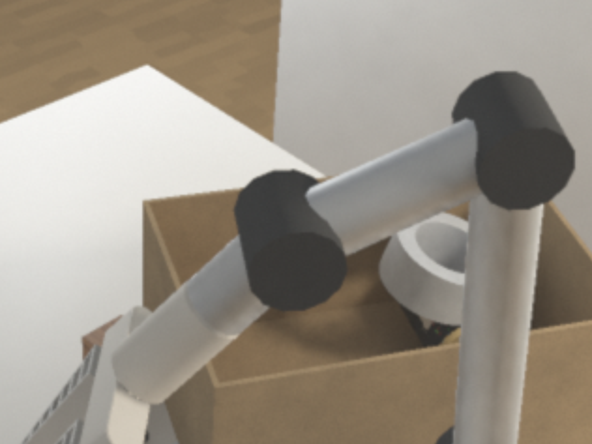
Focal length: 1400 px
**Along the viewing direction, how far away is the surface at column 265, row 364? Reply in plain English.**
Looks like 1.37 meters.

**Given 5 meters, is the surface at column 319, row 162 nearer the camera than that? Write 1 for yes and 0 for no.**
1

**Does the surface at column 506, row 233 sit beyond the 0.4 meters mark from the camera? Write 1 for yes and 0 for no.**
1

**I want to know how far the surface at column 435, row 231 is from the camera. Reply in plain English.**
Estimated at 1.36 meters.

